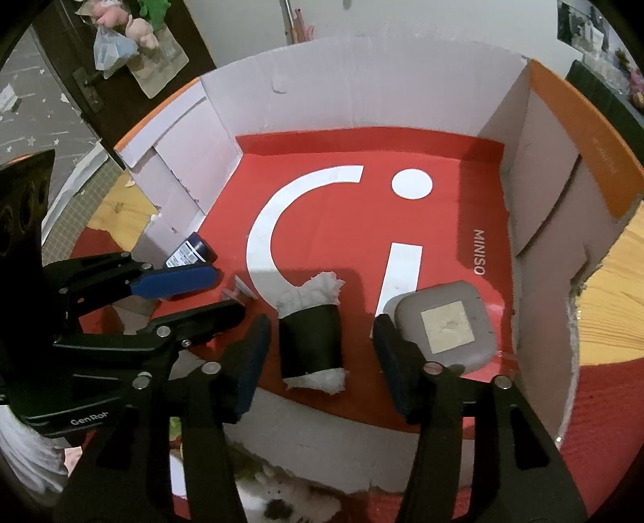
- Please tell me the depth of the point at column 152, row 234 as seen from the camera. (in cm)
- Around 16cm
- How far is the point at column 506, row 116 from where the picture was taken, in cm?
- Around 12cm
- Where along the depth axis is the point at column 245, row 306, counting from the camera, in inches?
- Around 6in
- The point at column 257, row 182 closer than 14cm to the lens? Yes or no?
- No
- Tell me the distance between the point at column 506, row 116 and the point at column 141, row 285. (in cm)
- Around 27cm
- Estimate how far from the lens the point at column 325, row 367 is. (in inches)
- Around 4in
